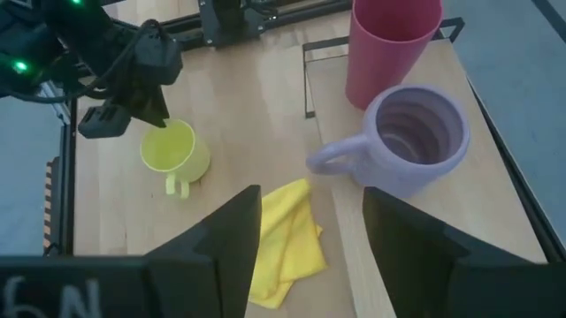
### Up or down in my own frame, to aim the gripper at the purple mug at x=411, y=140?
Down

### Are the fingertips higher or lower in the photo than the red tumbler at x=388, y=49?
Lower

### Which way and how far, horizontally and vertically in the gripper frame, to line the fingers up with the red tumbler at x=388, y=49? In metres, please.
Right by 0.078 m, then up by 0.059 m

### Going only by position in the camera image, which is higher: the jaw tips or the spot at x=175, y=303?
The jaw tips

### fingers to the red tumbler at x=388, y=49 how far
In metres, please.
About 0.192 m

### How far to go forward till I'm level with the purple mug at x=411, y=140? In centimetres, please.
About 18.0 cm

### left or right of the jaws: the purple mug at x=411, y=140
Right

